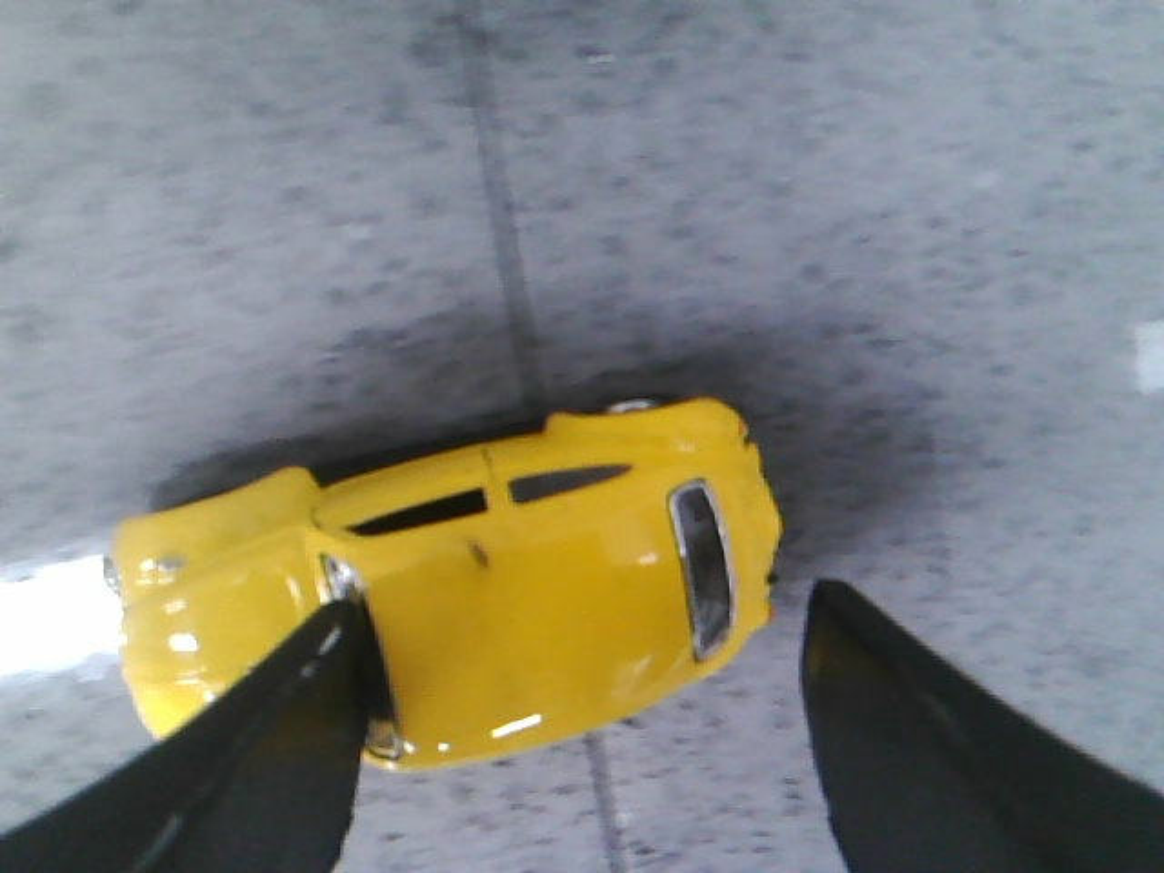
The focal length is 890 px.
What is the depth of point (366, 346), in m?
0.15
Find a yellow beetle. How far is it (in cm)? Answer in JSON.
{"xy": [551, 577], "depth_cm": 11.7}
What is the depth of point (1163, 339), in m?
0.18
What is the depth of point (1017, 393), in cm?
17.2
